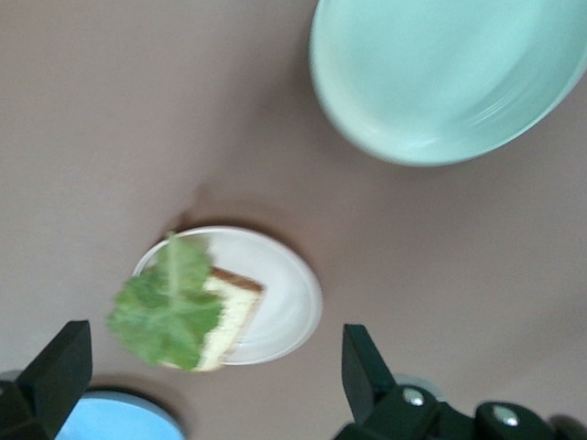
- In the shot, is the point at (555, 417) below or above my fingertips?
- Below.
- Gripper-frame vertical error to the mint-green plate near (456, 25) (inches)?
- 6.1 inches up.
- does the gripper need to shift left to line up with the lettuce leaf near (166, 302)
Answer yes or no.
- Yes.
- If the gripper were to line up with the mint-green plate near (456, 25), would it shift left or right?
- Right.
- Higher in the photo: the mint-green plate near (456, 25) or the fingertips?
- The mint-green plate near (456, 25).
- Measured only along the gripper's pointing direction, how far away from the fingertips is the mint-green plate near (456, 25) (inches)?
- 6.7 inches.
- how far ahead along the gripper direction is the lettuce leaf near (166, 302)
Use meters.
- 0.237 meters.
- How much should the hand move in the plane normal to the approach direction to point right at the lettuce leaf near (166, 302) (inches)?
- 2.6 inches left / 3.5 inches down.
